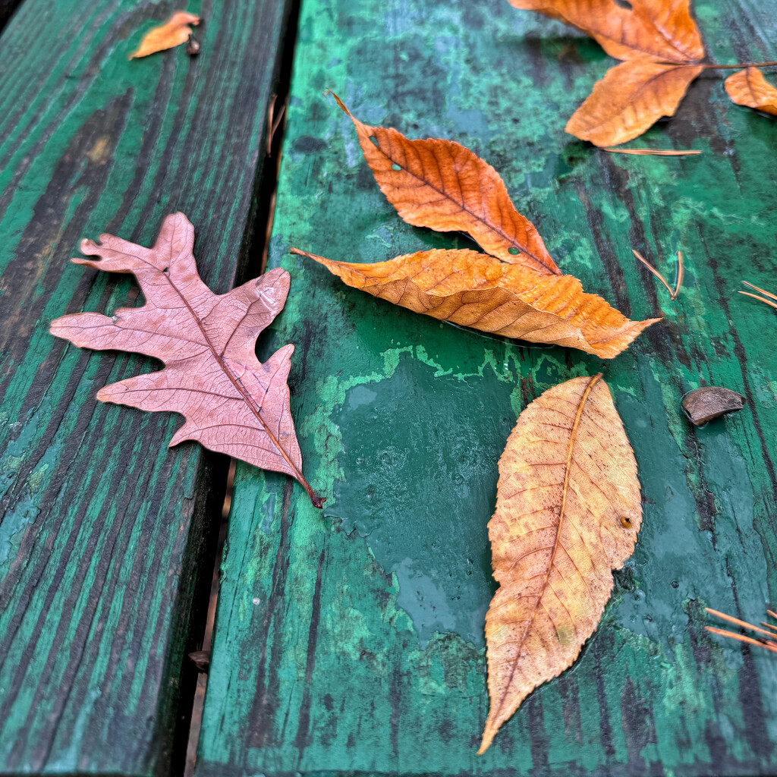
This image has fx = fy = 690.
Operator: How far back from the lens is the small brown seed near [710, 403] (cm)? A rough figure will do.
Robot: 18
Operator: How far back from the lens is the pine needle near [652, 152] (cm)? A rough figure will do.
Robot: 24
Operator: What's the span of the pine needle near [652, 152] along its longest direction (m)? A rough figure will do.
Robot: 0.03
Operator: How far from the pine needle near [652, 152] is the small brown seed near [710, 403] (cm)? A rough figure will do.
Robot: 10
